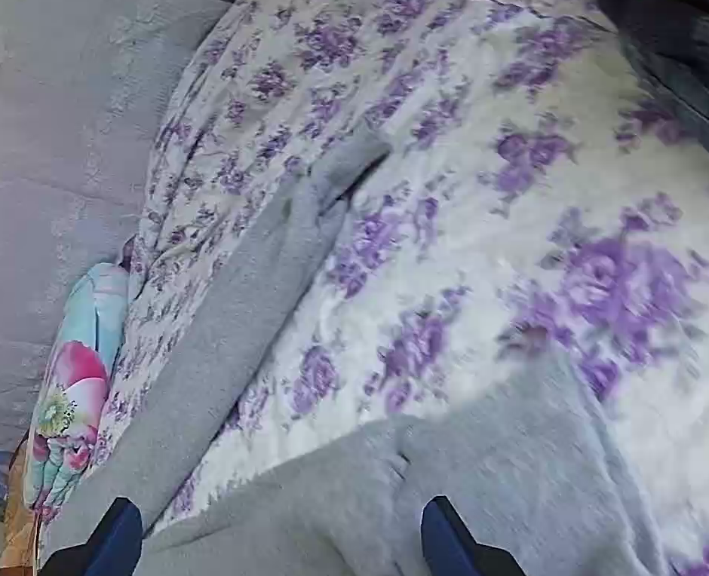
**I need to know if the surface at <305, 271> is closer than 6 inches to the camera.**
No.

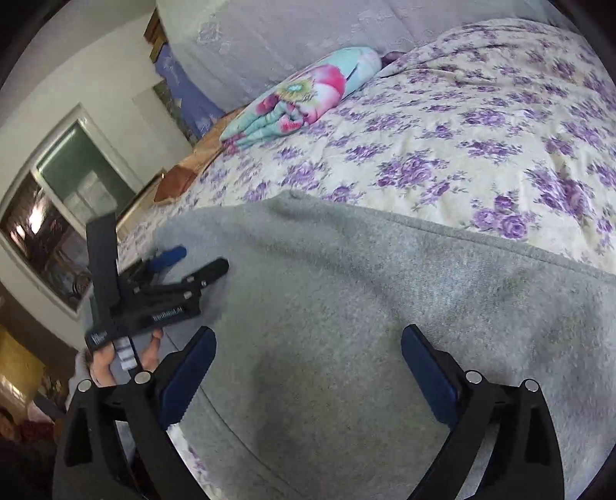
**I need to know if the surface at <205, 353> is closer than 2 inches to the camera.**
No.

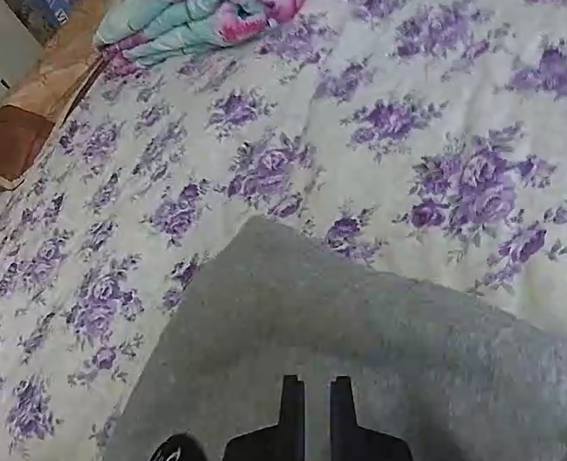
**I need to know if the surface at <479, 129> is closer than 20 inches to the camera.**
Yes.

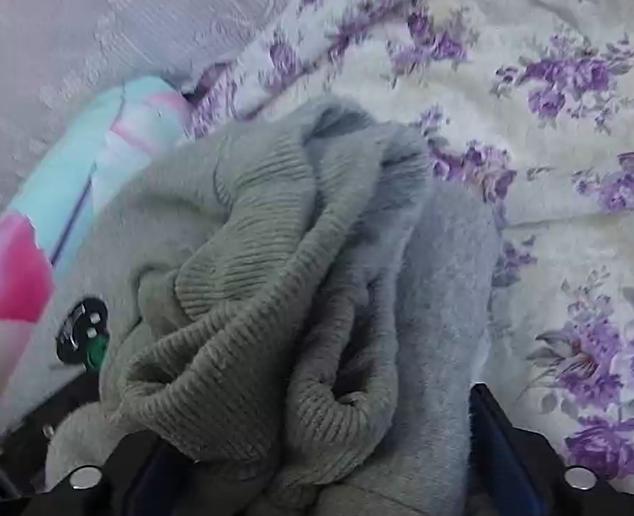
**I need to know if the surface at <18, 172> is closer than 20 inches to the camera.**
No.

